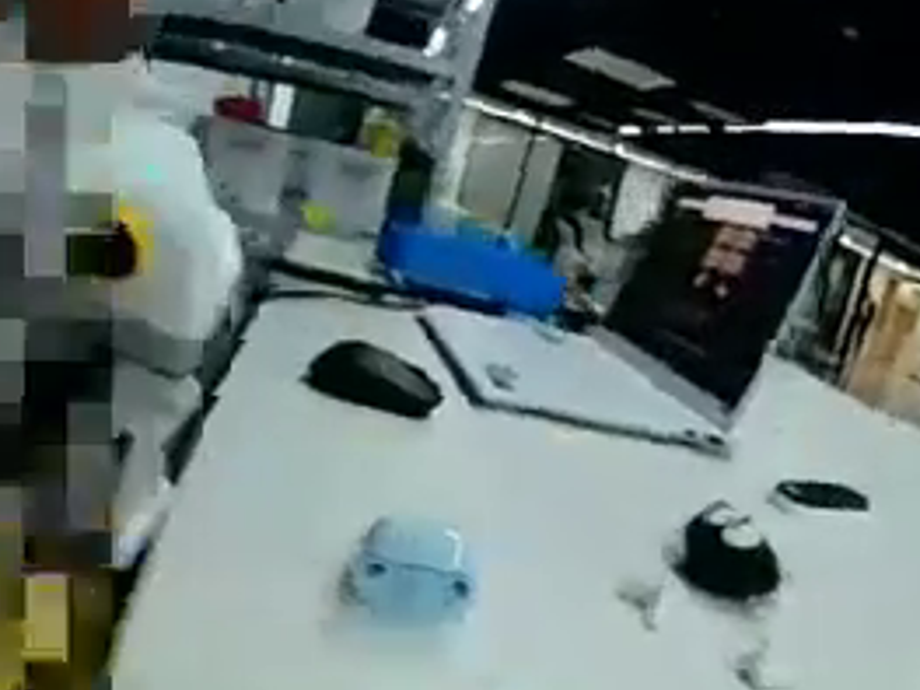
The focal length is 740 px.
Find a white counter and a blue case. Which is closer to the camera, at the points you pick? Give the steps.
White counter: pixel (522, 551), depth: about 37.1 cm
Blue case: pixel (404, 572), depth: about 28.8 cm
Depths: 28.8 < 37.1
Closer: blue case
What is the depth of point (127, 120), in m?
0.201
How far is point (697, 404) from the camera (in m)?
0.698
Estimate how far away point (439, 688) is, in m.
0.248
